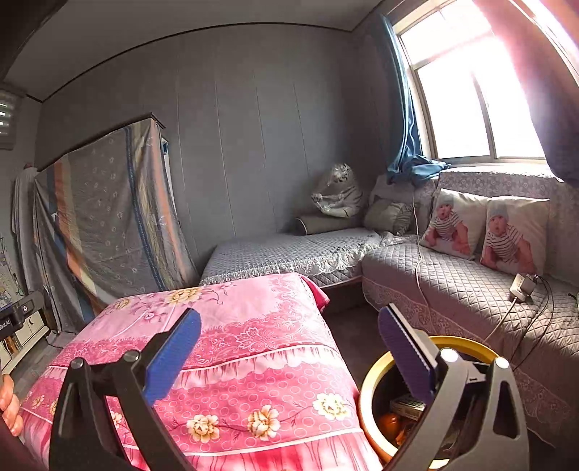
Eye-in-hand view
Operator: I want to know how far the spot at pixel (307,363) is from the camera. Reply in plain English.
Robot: About 0.31 m from the camera.
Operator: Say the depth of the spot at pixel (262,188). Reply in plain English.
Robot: 2.04 m or so.
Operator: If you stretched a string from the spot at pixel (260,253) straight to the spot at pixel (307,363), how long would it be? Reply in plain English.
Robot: About 1.22 m.
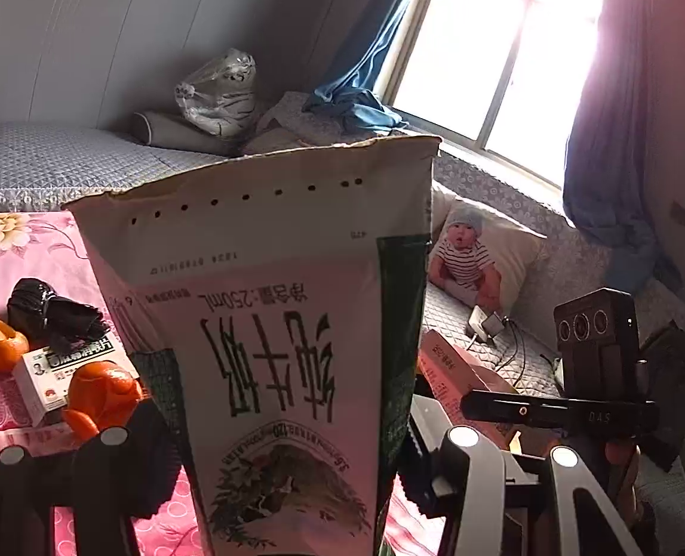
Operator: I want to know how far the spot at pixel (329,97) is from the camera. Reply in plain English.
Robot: About 1.79 m from the camera.
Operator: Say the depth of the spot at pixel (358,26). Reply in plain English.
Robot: 1.72 m or so.
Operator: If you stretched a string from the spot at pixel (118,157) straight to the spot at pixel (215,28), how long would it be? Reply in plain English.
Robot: About 1.08 m.
